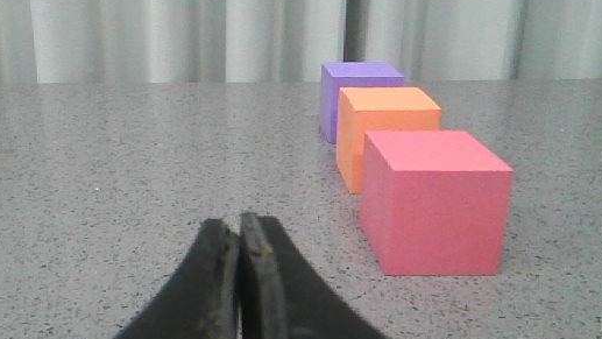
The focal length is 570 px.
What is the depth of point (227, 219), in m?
0.36
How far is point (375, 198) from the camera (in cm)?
31.8
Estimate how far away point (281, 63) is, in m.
0.74
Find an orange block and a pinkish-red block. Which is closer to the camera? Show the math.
Orange block: pixel (365, 107), depth ≈ 38.2 cm
Pinkish-red block: pixel (437, 189), depth ≈ 28.5 cm
Comparison: 28.5 < 38.2
Closer: pinkish-red block
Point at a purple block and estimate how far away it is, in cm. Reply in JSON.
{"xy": [338, 75], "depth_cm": 48.2}
